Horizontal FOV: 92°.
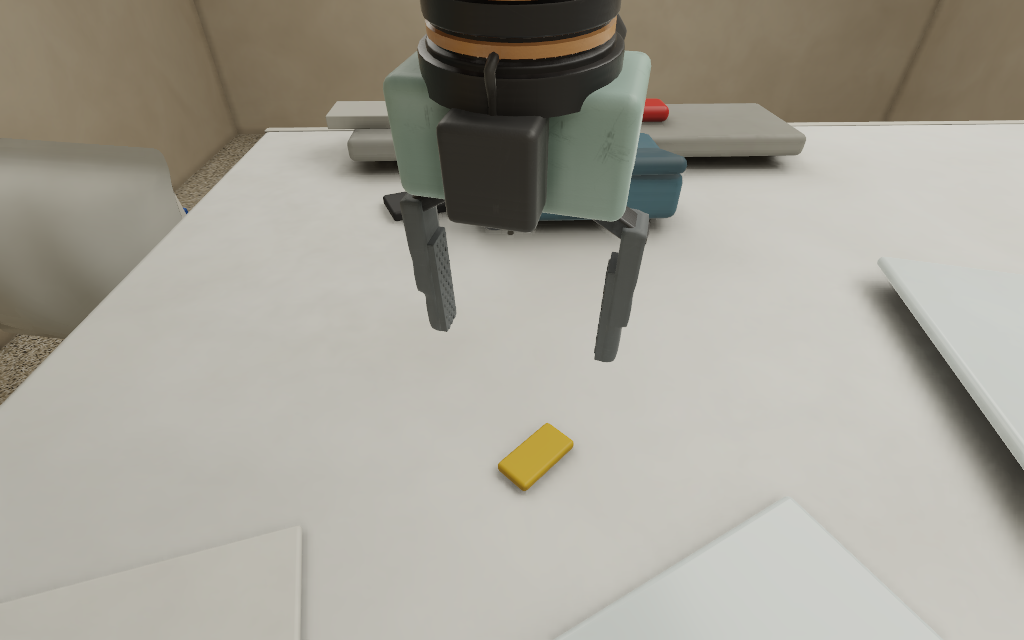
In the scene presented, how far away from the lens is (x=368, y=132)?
0.752m

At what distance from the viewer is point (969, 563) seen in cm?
30.7

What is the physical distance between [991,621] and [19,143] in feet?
5.020

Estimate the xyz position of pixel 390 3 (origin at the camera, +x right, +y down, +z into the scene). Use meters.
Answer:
(-0.669, -1.741, 2.741)

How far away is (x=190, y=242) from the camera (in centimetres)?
60.0

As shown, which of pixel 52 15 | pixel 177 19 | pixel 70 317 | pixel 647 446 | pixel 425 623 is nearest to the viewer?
pixel 425 623

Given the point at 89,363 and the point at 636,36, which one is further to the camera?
the point at 636,36

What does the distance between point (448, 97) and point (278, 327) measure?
0.388 m

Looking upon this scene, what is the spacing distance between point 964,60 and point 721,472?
3.688 metres

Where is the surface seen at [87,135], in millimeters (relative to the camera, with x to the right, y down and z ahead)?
(-1649, -717, 1935)

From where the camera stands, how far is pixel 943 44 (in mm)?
2870

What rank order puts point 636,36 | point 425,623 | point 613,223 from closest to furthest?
point 613,223 → point 425,623 → point 636,36

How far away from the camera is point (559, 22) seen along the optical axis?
138 millimetres

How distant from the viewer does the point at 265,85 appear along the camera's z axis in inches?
116.61

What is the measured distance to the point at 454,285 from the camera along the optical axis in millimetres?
535

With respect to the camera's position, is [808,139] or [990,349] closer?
[990,349]

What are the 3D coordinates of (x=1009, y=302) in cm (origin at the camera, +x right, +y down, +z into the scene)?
(47.0, -1.7, 47.1)

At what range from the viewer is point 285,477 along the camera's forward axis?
350 millimetres

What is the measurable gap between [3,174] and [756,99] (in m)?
3.552

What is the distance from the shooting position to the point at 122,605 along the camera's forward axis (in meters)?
0.279

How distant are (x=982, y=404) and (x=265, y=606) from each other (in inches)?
20.00

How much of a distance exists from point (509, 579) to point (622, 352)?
8.87 inches

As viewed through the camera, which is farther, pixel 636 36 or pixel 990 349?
pixel 636 36
